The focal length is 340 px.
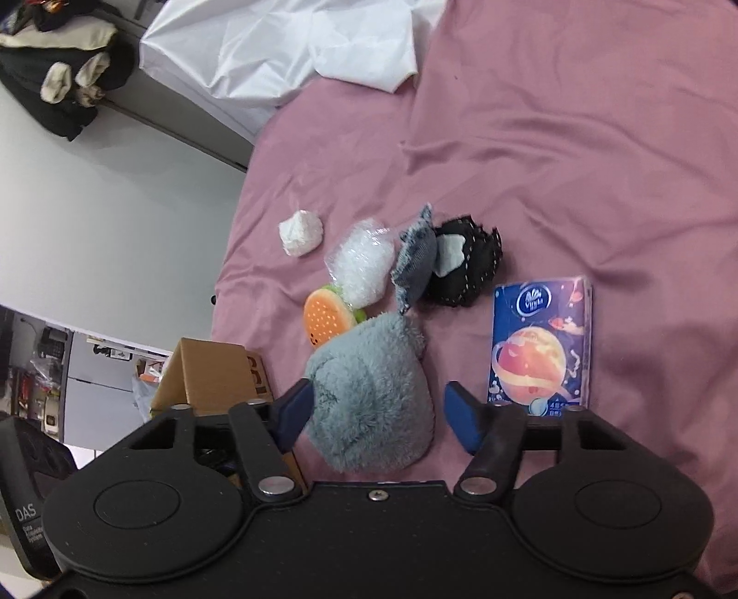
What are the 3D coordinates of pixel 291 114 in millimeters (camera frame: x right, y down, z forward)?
(-137, -300, 477)

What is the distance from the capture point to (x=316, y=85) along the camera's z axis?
43.9cm

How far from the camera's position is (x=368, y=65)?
341mm

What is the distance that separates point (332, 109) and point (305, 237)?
19.5 centimetres

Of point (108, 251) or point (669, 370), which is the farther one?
point (108, 251)

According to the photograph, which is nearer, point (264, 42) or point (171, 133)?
point (264, 42)

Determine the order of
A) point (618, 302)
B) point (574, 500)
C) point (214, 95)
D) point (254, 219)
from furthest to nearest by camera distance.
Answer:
1. point (214, 95)
2. point (254, 219)
3. point (618, 302)
4. point (574, 500)

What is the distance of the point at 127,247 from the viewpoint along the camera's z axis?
108.6 cm

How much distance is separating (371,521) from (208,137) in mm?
1636

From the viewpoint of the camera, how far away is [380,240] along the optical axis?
0.784ft

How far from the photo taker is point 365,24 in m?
0.41

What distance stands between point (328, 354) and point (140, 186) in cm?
142.4

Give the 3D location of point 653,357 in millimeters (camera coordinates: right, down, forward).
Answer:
(120, 23, 113)

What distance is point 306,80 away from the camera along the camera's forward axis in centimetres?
46.6

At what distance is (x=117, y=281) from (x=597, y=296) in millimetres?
1432

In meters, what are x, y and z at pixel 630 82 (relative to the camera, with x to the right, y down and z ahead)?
(0.171, -0.150, 0.148)

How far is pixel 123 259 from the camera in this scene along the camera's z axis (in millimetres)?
1070

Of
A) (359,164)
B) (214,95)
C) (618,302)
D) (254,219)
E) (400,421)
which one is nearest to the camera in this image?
(618,302)

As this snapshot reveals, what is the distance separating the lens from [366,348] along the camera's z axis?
7.16 inches

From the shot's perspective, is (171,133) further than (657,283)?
Yes

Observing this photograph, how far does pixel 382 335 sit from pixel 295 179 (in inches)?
11.74

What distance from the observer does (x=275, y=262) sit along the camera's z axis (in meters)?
0.38

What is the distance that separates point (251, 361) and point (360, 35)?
0.48 metres
